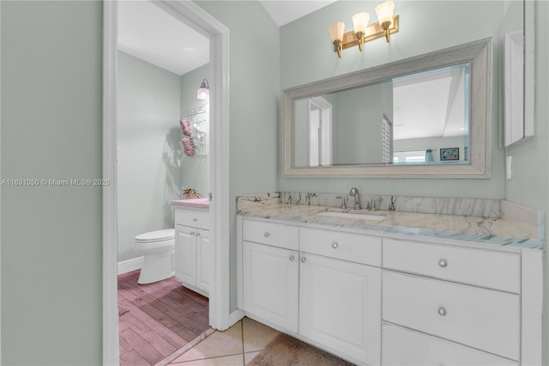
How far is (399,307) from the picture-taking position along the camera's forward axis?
44.1 inches

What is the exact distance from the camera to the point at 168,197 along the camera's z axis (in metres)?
3.20

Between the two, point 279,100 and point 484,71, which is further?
point 279,100

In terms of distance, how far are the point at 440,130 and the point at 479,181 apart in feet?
1.32

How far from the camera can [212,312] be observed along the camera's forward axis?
1.69 metres

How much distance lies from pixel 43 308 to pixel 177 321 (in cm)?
106

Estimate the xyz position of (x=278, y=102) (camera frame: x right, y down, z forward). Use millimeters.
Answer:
(37, -779, 2240)

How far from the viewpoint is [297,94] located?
2.14m

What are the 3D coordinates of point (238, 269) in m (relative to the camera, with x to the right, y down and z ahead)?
(-0.28, 0.66, 1.76)

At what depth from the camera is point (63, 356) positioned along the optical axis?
953 millimetres

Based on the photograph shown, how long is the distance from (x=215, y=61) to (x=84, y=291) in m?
1.56

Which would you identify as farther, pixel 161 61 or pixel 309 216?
pixel 161 61

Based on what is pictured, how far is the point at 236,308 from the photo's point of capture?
1.76 m

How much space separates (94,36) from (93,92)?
0.25 m

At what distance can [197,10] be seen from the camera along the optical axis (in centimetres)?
145

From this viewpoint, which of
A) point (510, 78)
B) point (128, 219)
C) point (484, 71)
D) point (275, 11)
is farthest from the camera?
point (128, 219)

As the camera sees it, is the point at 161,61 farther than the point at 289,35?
Yes

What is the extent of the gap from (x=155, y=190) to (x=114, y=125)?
218 cm

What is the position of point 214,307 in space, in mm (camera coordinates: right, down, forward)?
(-441, 904, 1683)

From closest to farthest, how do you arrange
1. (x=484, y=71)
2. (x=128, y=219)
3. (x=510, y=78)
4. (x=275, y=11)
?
(x=510, y=78) < (x=484, y=71) < (x=275, y=11) < (x=128, y=219)

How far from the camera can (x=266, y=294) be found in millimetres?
1614

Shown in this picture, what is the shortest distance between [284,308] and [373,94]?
1.70 meters

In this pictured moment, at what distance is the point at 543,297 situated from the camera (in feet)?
2.79
